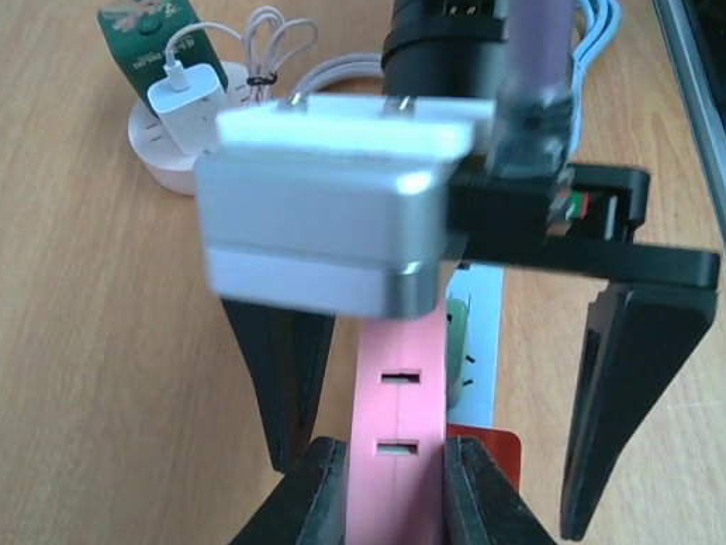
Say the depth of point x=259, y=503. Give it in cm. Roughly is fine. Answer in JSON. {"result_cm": 29}
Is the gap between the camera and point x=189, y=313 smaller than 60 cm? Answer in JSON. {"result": true}
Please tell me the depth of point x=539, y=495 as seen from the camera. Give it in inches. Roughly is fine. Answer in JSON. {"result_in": 11}
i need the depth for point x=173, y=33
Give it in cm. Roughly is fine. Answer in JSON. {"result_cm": 34}
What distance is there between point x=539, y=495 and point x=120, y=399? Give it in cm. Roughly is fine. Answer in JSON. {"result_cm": 24}
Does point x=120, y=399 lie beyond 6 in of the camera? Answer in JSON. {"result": true}
